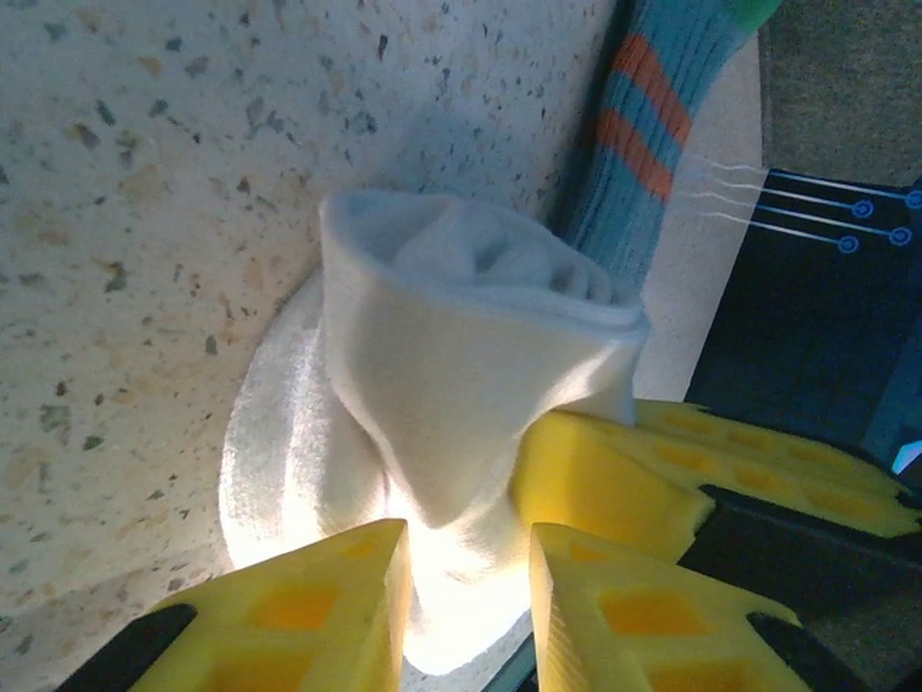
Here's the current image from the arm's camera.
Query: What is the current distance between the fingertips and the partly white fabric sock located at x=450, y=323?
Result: 4.1 cm
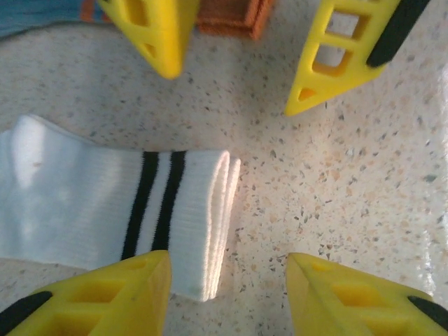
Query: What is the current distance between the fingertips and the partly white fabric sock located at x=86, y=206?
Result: 11.7 cm
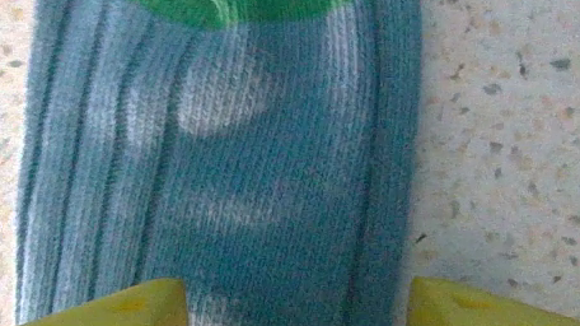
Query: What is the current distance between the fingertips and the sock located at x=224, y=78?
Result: 4.9 cm
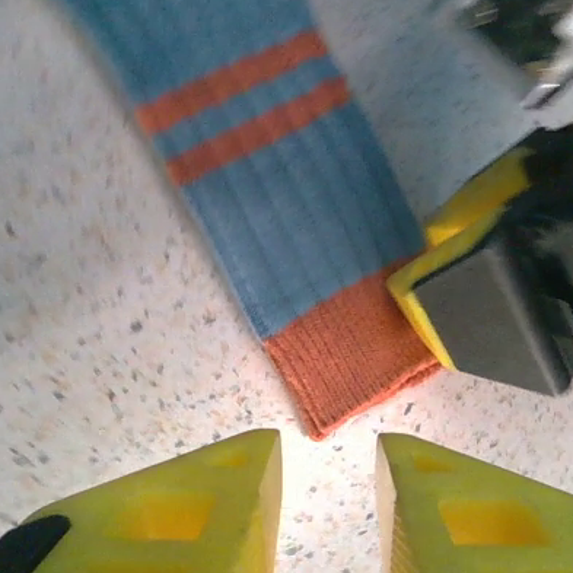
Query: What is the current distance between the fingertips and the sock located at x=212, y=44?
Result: 15.3 cm
